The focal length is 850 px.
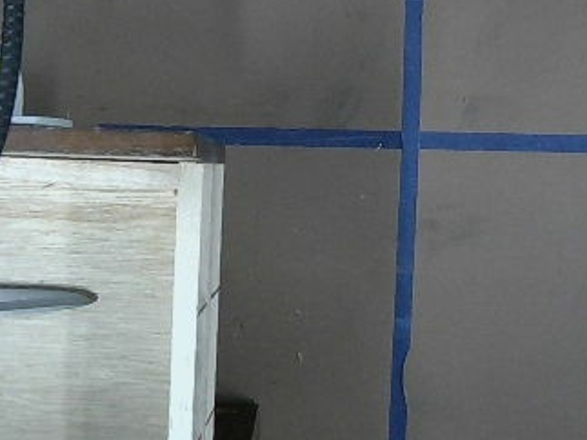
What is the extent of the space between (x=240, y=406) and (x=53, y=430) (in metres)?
0.147

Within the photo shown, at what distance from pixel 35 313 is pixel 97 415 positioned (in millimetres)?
51

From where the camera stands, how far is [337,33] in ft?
1.518

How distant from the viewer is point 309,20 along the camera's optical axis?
0.462 m

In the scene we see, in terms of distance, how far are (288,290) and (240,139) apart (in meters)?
0.090

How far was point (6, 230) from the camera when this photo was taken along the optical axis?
36.4 cm

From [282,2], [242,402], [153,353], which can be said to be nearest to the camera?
[153,353]

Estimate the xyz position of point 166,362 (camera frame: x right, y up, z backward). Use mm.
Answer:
(-55, -61, -367)

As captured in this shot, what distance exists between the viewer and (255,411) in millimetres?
489

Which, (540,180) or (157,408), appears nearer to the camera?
(157,408)

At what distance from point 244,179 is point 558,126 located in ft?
0.582

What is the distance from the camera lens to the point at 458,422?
19.37 inches

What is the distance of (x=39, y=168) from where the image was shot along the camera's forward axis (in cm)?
34.3

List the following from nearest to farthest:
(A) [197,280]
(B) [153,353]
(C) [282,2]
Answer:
(A) [197,280] < (B) [153,353] < (C) [282,2]

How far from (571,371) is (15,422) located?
302mm

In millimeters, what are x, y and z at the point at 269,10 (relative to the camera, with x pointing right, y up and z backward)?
(-13, 116, -462)

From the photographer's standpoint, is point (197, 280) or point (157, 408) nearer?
point (197, 280)

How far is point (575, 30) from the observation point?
456 millimetres

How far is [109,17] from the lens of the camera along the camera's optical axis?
18.38 inches

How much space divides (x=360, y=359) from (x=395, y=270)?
0.056 metres

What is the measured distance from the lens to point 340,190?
1.560 ft

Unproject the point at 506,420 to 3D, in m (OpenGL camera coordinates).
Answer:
(0.123, -0.116, -0.491)
